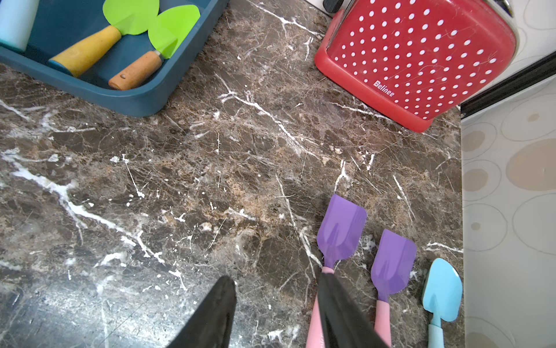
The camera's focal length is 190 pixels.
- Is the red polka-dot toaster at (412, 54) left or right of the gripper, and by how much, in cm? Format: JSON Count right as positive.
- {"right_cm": 21.1}
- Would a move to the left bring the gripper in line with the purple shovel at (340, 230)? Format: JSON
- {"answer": false}
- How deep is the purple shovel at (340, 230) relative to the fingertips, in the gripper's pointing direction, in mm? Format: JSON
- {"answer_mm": 170}
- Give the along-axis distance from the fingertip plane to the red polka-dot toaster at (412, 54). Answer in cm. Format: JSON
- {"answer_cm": 29.3}
